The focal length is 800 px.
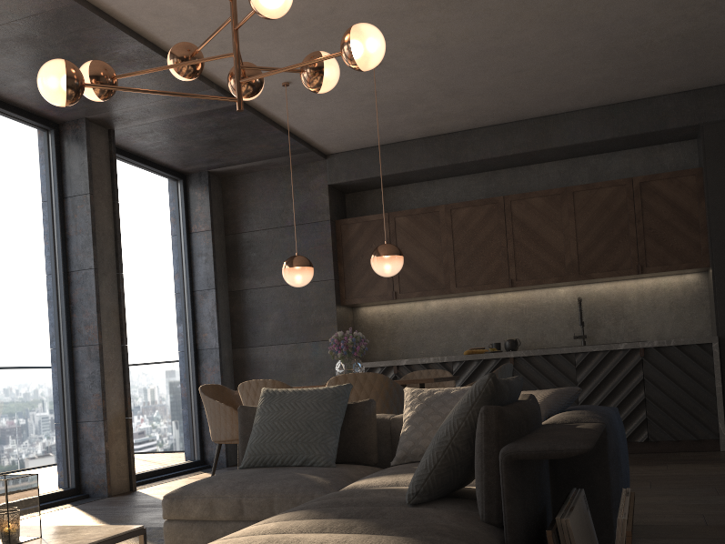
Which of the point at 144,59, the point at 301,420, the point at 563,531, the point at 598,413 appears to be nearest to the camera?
the point at 563,531

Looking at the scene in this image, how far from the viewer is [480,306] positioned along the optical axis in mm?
8017

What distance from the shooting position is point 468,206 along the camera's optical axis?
25.6ft

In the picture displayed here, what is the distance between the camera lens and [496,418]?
92.1 inches

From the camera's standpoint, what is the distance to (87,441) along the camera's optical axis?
6.17 m

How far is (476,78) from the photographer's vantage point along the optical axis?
6470mm

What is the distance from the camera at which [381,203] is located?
8477mm

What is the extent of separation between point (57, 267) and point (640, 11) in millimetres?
4602

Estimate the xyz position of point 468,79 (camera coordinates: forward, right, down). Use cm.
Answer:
(647, 81, -148)

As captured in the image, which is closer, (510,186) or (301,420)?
(301,420)

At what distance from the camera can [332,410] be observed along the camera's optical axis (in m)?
3.98

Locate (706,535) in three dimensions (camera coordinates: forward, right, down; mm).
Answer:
(3514, 1525, 1165)

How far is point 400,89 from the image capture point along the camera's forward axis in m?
6.57

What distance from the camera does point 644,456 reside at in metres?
6.64

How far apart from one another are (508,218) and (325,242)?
1.81 m

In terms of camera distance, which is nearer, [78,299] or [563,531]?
[563,531]

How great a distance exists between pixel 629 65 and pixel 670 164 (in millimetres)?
1477

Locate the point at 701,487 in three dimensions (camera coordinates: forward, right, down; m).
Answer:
(4.86, 2.07, 1.31)

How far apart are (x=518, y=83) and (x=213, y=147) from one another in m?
2.77

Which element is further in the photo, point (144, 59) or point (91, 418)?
point (91, 418)

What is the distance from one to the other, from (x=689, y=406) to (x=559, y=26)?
331cm

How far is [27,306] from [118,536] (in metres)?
3.78

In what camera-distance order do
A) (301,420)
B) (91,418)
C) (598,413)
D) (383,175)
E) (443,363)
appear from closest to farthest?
(598,413)
(301,420)
(91,418)
(443,363)
(383,175)
